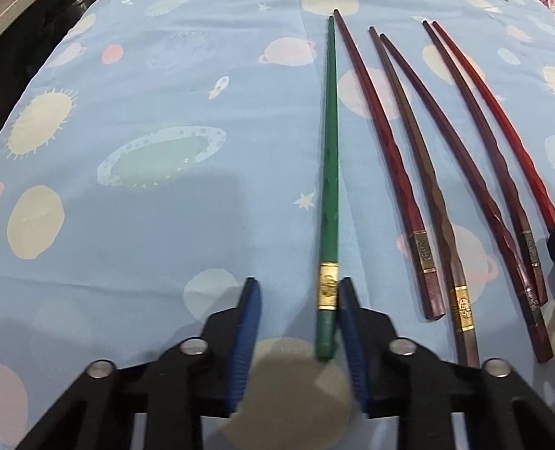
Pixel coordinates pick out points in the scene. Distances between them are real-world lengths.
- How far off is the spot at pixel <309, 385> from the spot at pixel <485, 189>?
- About 0.130 meters
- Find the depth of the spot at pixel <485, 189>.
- About 0.143 meters
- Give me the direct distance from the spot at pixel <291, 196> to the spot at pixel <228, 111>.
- About 0.067 meters
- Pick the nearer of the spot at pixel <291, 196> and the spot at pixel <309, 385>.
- The spot at pixel <309, 385>
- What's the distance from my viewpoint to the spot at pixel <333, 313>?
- About 0.123 meters
